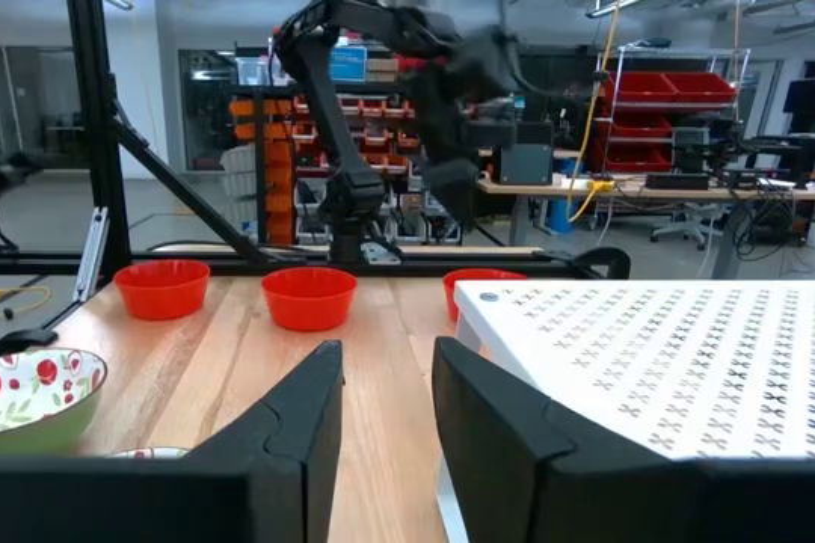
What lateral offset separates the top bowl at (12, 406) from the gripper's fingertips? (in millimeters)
Just about 277 mm to the left.
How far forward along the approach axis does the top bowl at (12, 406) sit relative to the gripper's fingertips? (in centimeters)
About 23.6 cm along the axis.
